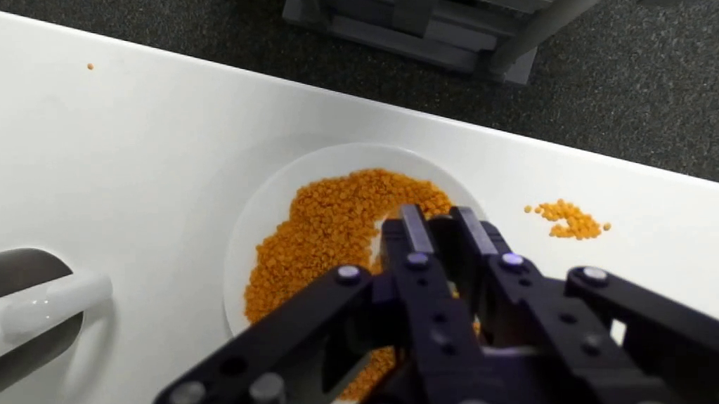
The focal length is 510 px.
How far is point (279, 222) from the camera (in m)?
0.343
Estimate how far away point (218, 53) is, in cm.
122.2
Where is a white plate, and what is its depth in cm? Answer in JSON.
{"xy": [335, 161], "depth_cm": 33.3}
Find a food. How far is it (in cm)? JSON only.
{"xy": [329, 231], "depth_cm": 33.1}
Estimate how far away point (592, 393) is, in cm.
8.1
